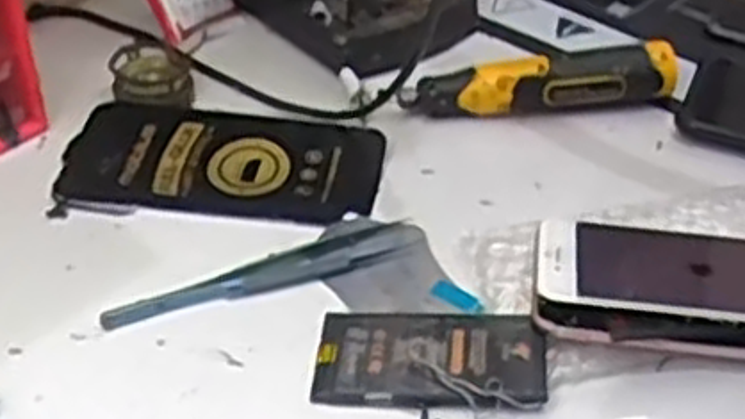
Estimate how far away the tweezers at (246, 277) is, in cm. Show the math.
Opposite edges: (107, 331), (408, 225)
Physical span parallel to the image plane ≈ 13.3 cm
Span in the image = √((408 - 107)² + (331 - 225)²) = 319 px
Focal length ≈ 1090 px
Depth = focal length · physical span / span in the image = 1090 · 13.3 / 319 = 45.4 cm
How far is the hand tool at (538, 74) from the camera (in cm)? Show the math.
Opposite edges: (399, 103), (680, 68)
Physical span parallel to the image plane ≈ 14.7 cm
Span in the image = √((680 - 399)² + (103 - 68)²) = 283 px
Depth = focal length · physical span / span in the image = 1090 · 14.7 / 283 = 56.6 cm
